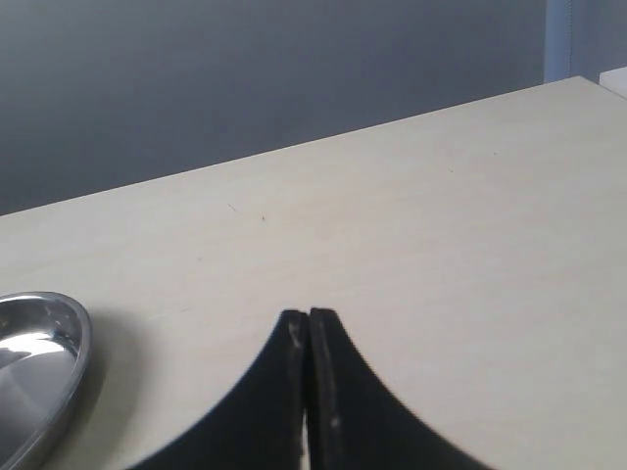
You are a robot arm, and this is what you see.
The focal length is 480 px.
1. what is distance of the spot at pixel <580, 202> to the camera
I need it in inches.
Approx. 16.1 inches
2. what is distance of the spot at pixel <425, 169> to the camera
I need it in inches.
Approx. 20.1 inches
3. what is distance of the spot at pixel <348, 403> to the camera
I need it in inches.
Approx. 3.0 inches
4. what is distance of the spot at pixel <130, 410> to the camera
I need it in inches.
Approx. 13.2 inches
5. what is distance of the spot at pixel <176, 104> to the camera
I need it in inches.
Approx. 34.6 inches
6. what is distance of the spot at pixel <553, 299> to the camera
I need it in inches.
Approx. 13.1 inches
